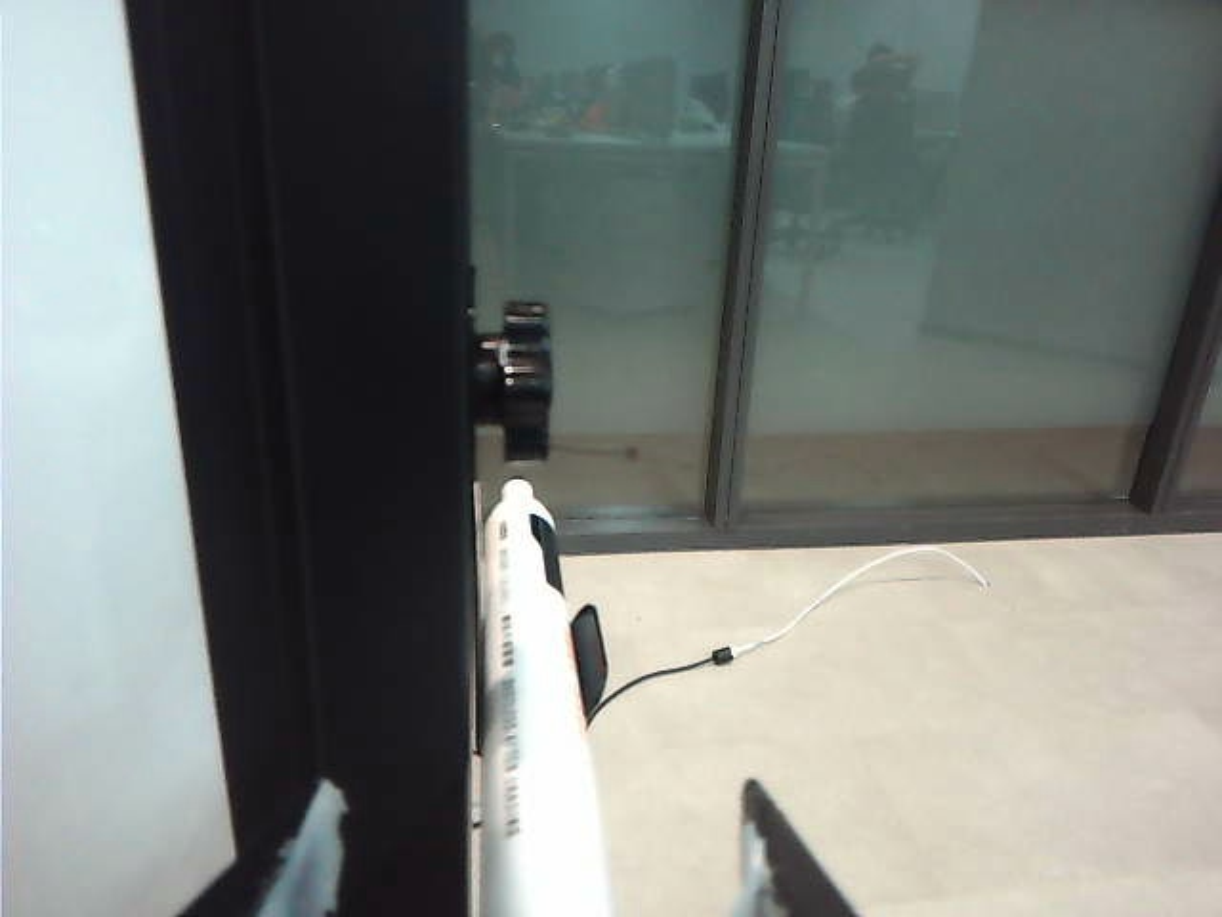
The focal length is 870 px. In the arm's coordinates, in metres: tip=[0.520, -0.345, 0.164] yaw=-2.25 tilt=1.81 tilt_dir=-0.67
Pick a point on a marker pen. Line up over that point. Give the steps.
Marker pen: pixel (529, 726)
Going straight down, the gripper lands at: (538, 862)
Error right in the picture ~ -0.004 m
Error up in the picture ~ 0.022 m
Picture right, in the arm's axes = (cos(yaw), sin(yaw)) = (cos(-2.25), sin(-2.25)) = (-0.628, -0.778)
Picture up, in the arm's axes = (-sin(yaw), cos(yaw)) = (0.778, -0.628)
Move = error right * picture right + error up * picture up = -0.004 * (-0.628, -0.778) + 0.022 * (0.778, -0.628) = (0.020, -0.011) m
Target = tip + move = (0.520, -0.345) + (0.020, -0.011) = (0.540, -0.356) m
Distance to move = sqrt(0.020**2 + (-0.011)**2) = 0.023 m
Already lined up (within 0.02 m)? 0.023 >= 0.02, so no
